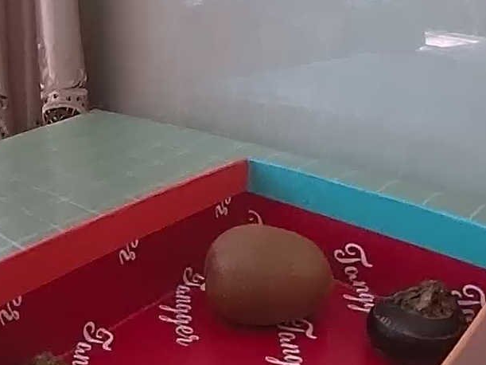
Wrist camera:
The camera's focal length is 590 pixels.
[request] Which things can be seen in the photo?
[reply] A red box with white lettering, a brown oval fruit, a dark fruit with a dried top, a pale green tiled surface, a pale wall and part of a curtain.
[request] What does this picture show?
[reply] A brown, kiwi-like fruit and a dark purple-black fruit with a dried, leafy top sit in a red box printed with white lettering.
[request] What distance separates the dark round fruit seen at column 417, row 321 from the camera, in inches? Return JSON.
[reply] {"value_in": 9.8}
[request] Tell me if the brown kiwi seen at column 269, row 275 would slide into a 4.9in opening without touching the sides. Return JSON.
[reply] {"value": true}
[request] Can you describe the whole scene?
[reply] An open red box with white script lettering and a rim that is partly orange-red and partly turquoise holds a smooth brown oval fruit and a dark, glossy fruit with a dried top. Behind the box is a pale green surface with a grid of lines, next to a plain greyish wall. Part of a light curtain hangs in the upper left.
